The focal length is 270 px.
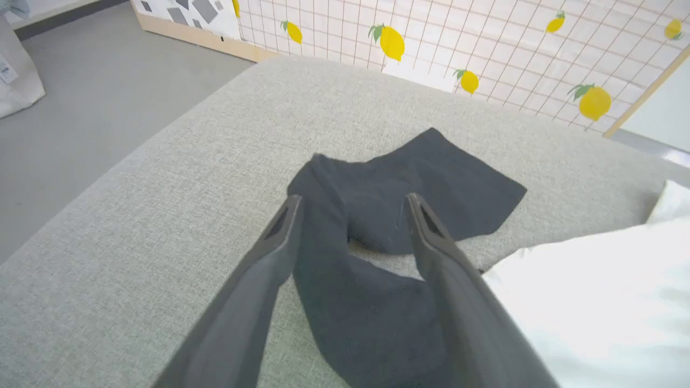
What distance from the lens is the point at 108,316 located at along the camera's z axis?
0.533ft

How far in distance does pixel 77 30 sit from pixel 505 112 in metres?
1.819

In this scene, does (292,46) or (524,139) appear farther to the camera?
(292,46)

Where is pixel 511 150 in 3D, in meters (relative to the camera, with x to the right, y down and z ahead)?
(0.179, -0.035, 0.276)

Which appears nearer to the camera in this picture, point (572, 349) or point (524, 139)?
point (572, 349)

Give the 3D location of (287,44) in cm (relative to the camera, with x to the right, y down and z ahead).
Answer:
(-19.7, -49.7, 94.6)

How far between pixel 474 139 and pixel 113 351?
0.344 meters

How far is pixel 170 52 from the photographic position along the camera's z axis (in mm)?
1090

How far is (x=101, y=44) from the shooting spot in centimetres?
111.2

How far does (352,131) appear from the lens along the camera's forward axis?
28.0 cm

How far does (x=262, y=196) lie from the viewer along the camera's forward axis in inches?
8.79

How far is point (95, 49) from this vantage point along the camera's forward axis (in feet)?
3.567

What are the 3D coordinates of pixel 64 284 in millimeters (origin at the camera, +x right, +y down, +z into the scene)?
(-194, 72, 174)

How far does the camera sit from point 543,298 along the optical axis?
0.174 m

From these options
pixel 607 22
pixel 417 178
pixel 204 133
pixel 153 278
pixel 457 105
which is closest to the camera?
pixel 153 278

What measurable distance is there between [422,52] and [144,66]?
1048 millimetres

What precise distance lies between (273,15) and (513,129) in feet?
2.898

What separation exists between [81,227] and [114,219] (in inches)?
1.02

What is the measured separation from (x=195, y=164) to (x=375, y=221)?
0.179m

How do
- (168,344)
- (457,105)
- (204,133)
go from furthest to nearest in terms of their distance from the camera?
(457,105) → (204,133) → (168,344)

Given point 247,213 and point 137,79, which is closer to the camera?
point 247,213

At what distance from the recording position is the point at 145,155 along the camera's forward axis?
25.7 cm

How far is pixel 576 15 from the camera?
0.589 metres
